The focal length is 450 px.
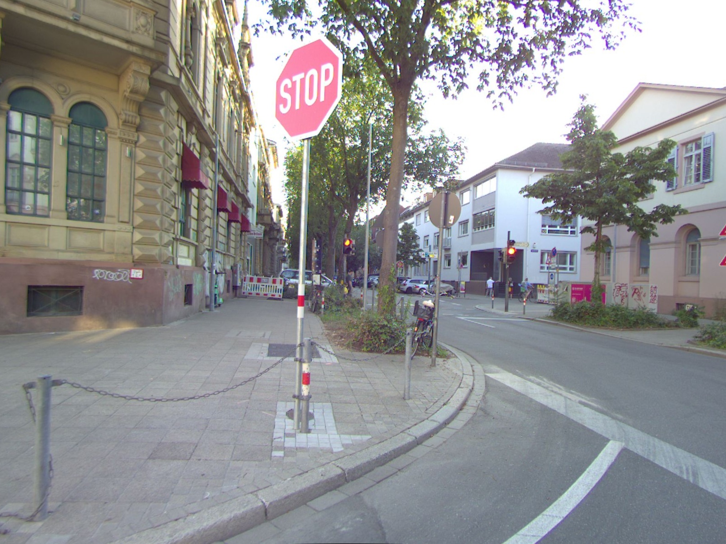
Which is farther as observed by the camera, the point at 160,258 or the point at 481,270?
the point at 481,270

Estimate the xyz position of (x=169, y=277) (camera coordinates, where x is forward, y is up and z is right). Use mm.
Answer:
(10174, -132, -4472)

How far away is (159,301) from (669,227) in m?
21.7

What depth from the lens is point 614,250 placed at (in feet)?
79.1

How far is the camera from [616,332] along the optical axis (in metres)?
14.5

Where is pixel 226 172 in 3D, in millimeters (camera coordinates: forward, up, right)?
(18183, 3899, -5617)

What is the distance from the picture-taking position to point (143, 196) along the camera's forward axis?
916 cm

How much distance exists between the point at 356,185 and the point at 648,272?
1612cm

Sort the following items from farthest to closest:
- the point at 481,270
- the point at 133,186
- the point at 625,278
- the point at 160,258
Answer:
1. the point at 481,270
2. the point at 625,278
3. the point at 160,258
4. the point at 133,186

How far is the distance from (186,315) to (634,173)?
1560 cm

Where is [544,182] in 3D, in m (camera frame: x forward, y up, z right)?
(17.17, 3.27, 6.86)

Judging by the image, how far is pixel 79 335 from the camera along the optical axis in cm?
777

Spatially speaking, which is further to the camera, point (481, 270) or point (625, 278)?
point (481, 270)

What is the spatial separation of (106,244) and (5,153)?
217cm

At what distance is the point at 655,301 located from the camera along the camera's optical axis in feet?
69.8

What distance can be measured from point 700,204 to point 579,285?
19.3ft

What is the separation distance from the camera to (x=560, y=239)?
128ft

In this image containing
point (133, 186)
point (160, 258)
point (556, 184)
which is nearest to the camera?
point (133, 186)

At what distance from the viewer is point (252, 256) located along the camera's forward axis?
115 feet

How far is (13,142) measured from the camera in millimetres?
7891

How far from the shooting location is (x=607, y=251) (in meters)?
24.8

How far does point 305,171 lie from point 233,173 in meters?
19.6

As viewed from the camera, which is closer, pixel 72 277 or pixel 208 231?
pixel 72 277
